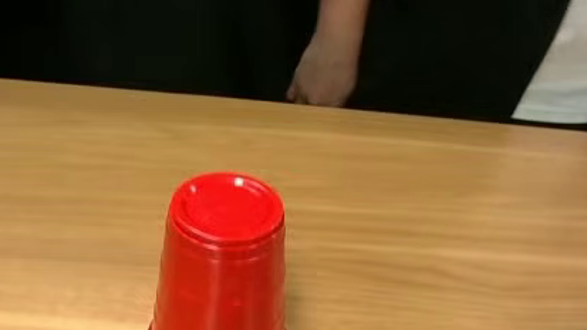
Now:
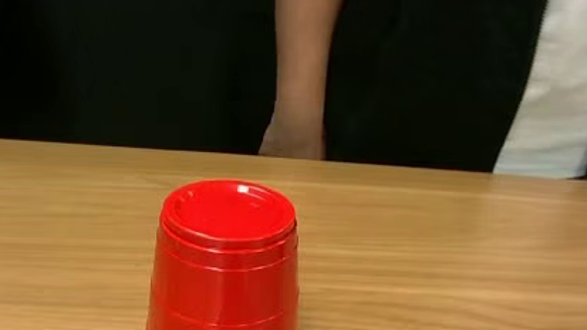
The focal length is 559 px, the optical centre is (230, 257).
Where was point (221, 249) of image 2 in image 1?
[218, 246]
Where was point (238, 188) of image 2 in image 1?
[235, 181]
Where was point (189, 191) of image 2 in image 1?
[193, 186]
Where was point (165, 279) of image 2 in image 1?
[172, 262]
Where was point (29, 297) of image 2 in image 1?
[51, 252]
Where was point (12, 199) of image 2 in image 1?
[27, 149]
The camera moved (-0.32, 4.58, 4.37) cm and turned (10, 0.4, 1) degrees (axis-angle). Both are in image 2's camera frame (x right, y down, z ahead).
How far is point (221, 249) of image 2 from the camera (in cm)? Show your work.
In image 1: (218, 246)
Lens distortion: small
With the camera's turn undone = (218, 246) rotated by (-10, -0.4, -1) degrees = (215, 345)
Disparity in y = 345 - 249 = 96 px
Pixels from centre = 345 - 257 = 88 px
Depth = (focal length * move down - pixels from centre * move ahead) / disparity = (559 * 4.58 - 88 * 4.37) / 96 = (2560.22 - 384.56) / 96 = 2175.66 / 96 = 22.7 cm
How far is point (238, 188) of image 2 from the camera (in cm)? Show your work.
In image 1: (235, 181)
Lens distortion: small
With the camera's turn undone = (235, 181) rotated by (-10, -0.4, -1) degrees = (231, 279)
Disparity in y = 279 - 188 = 91 px
Pixels from centre = 279 - 257 = 22 px
Depth = (focal length * move down - pixels from centre * move ahead) / disparity = (559 * 4.58 - 22 * 4.37) / 91 = (2560.22 - 96.14) / 91 = 2464.08 / 91 = 27.1 cm
